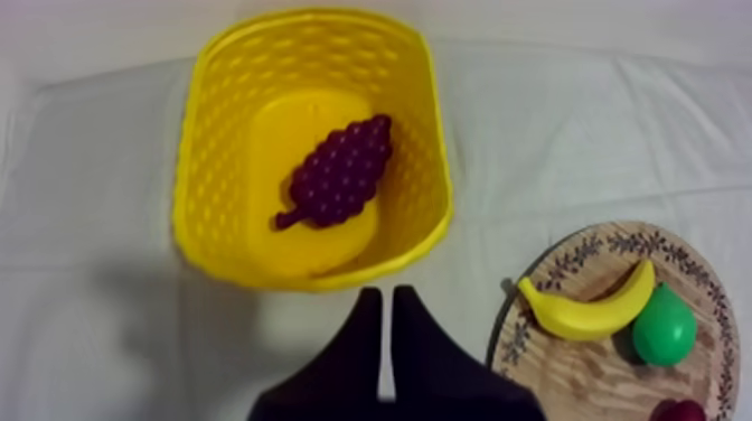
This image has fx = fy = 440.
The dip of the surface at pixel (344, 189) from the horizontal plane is 29 deg.
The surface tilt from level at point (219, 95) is 81 deg.
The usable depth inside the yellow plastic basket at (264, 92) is 11 cm.
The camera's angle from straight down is 19 deg.
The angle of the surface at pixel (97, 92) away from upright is 90 deg.
